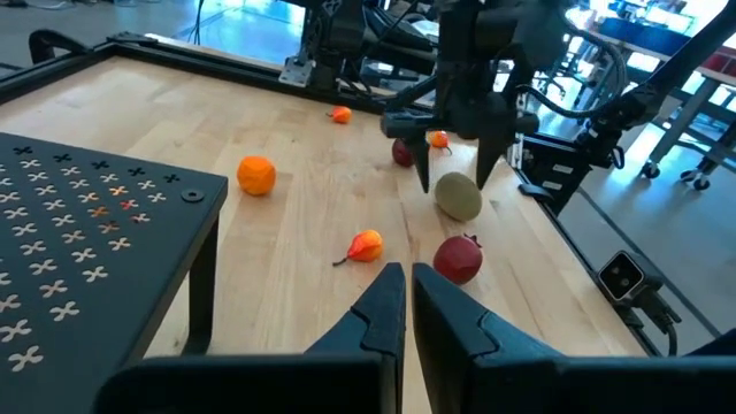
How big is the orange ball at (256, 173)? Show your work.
Actual size ≈ 4.2 cm
Opposite edges: (256, 156), (256, 194)
Size in pixels = 194 - 156 = 38 px
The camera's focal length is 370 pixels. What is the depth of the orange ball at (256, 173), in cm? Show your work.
Depth = focal length · actual size / size in pixels = 370 · 4.2 / 38 = 40.9 cm
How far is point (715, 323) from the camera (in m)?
1.974
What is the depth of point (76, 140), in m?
0.414
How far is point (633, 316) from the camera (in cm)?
39.6
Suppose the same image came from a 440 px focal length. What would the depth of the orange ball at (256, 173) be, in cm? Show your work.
Depth = focal length · actual size / size in pixels = 440 · 4.2 / 38 = 48.6 cm
